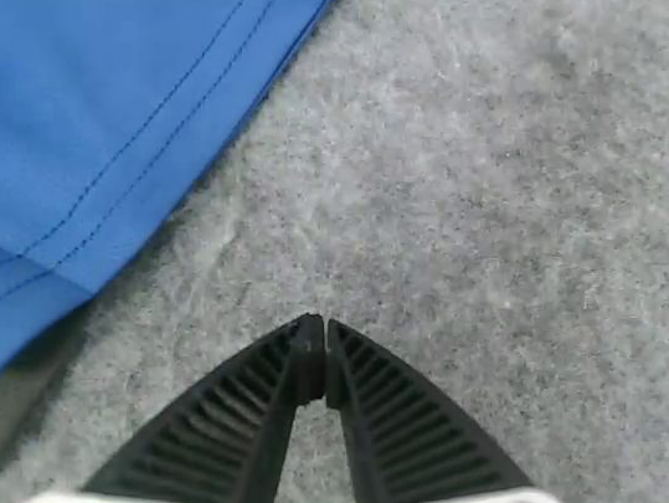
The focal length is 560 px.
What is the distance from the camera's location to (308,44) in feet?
0.52

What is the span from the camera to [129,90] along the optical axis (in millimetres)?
153

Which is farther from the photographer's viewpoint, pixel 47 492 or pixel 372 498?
pixel 47 492

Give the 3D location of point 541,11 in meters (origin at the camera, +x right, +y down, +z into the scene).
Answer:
(0.061, -0.071, 0.162)

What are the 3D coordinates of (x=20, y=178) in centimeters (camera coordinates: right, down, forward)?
(-7.9, -1.8, 14.5)

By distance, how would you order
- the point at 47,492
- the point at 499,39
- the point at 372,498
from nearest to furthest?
the point at 372,498, the point at 47,492, the point at 499,39

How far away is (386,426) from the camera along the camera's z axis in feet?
0.31

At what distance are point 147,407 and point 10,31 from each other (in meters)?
0.11

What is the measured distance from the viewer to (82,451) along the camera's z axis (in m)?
0.14

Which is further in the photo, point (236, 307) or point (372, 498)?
point (236, 307)

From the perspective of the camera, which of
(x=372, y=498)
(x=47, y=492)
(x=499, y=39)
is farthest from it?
(x=499, y=39)

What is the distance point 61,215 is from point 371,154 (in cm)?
8.1

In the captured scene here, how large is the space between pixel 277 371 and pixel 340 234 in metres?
0.05

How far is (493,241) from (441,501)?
88mm

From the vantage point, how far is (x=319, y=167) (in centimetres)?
15.3

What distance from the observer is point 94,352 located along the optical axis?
144 mm

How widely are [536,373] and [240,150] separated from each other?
0.324 ft

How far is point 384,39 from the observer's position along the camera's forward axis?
6.28 inches

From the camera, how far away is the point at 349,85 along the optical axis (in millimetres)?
157

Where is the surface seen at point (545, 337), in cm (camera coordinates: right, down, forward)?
(5.6, 2.3, 14.7)

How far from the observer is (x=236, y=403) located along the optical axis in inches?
3.89

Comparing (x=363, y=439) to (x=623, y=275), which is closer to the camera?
(x=363, y=439)
